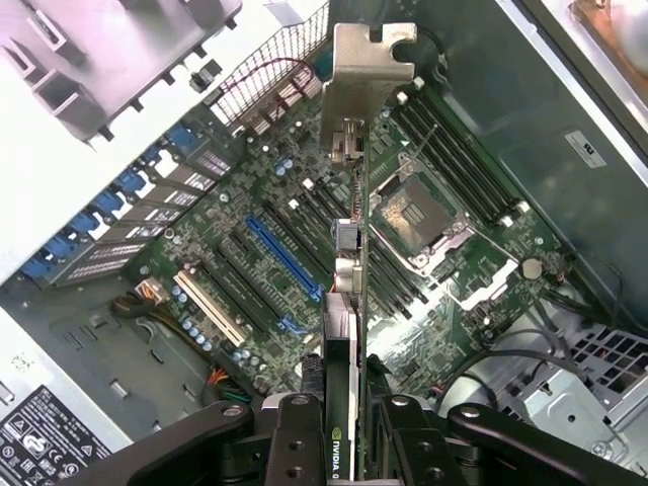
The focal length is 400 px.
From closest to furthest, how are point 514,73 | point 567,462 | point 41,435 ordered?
point 567,462 < point 41,435 < point 514,73

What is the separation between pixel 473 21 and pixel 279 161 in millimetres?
188

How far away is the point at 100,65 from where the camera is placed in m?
0.372

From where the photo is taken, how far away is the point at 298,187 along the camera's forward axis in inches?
14.45

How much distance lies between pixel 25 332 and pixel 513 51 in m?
0.334

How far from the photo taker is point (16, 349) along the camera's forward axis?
22.4 centimetres

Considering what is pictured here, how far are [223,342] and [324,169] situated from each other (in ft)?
0.610

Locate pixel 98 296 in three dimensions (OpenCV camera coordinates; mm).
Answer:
(-176, 38, 311)

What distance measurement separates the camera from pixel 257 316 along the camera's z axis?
37.3cm

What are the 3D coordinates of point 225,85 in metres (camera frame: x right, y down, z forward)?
(-0.059, -0.098, 0.239)

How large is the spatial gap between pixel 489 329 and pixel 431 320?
0.057m

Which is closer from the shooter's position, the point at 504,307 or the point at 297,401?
the point at 297,401

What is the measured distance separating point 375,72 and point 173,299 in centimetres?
31.0

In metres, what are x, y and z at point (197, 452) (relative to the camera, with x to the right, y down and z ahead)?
(-0.029, 0.048, 0.093)

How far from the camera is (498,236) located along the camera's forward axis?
375 mm

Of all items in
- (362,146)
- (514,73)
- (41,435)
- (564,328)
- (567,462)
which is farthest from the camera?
(564,328)

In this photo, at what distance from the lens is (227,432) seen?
0.098 m

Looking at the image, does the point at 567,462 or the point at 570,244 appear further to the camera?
the point at 570,244

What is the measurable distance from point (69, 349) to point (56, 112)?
21.3cm

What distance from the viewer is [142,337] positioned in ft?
1.048

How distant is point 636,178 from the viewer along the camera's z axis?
0.234m

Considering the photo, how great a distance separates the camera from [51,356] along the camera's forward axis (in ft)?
0.744

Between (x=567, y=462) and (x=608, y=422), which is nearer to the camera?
(x=567, y=462)
